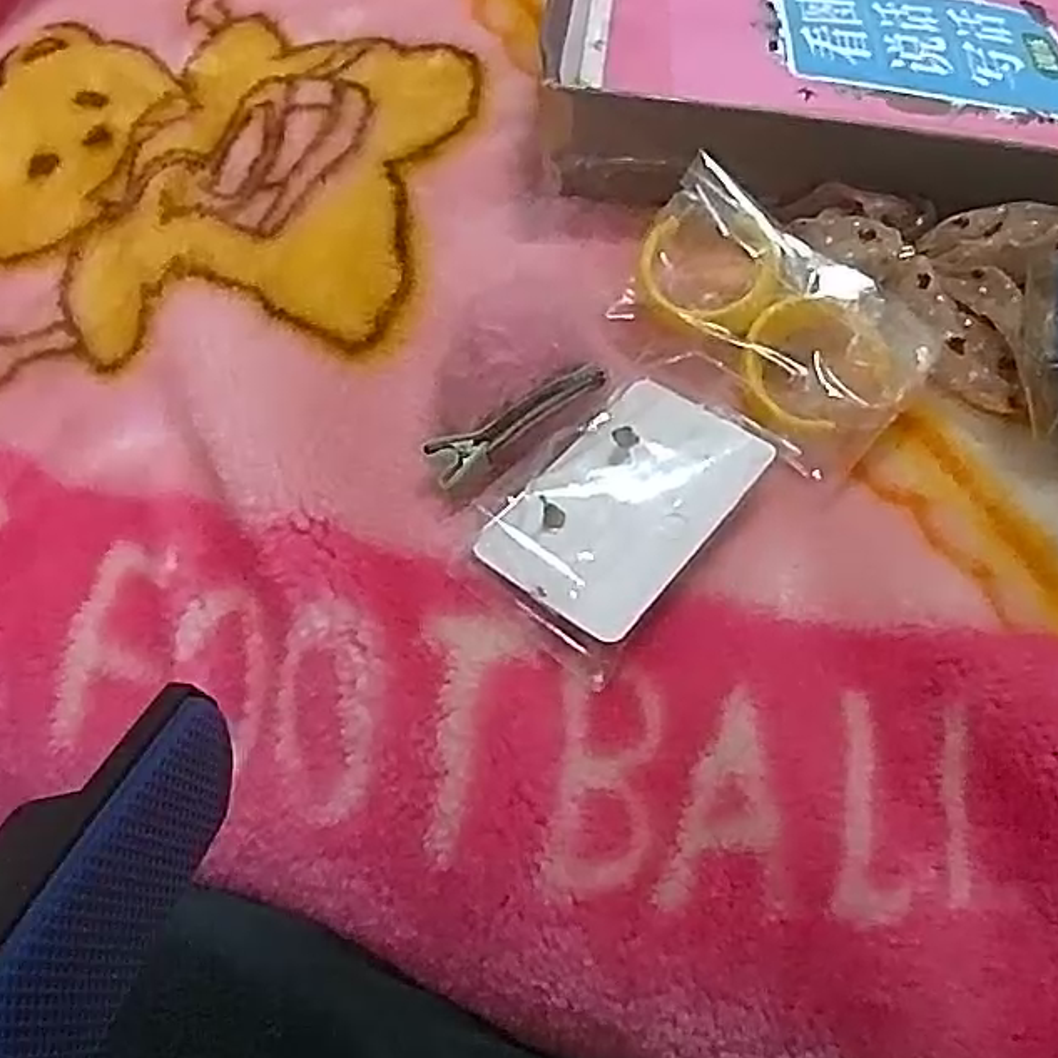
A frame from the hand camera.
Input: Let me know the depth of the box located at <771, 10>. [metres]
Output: roughly 0.391m
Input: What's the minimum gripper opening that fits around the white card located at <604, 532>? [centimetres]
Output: roughly 3.8cm
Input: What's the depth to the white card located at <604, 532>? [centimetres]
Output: roughly 22.3cm
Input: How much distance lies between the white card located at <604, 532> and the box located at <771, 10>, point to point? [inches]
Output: roughly 10.2in
